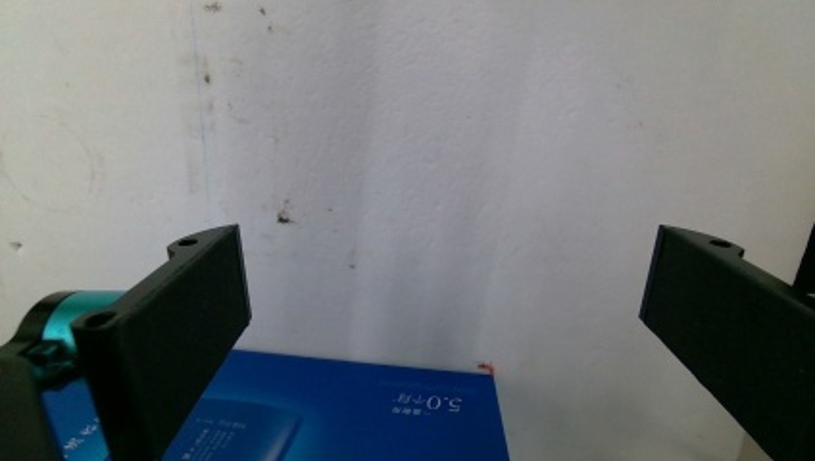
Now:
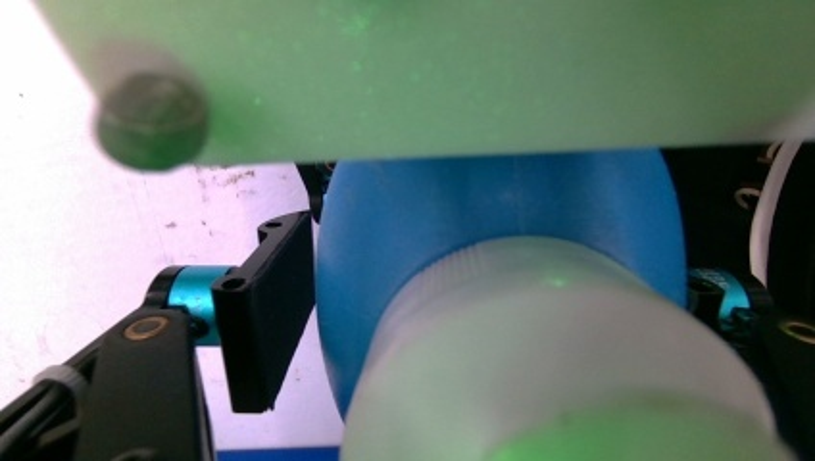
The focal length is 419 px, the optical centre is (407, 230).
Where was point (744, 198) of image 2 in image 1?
out of view
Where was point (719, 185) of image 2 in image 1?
out of view
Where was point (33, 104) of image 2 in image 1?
out of view
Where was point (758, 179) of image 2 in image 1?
out of view
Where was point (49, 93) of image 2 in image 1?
out of view
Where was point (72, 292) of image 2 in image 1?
[48, 90]
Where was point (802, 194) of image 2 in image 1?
out of view
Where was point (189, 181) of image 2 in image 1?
out of view
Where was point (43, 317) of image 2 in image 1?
[0, 122]
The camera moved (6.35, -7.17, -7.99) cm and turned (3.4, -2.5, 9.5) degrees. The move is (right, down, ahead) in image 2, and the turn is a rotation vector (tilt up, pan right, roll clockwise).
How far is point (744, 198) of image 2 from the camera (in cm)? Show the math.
In image 1: out of view, so can't triangulate
Depth: about 32.5 cm
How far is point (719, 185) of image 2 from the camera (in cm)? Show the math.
In image 1: out of view, so can't triangulate
Depth: about 32.6 cm
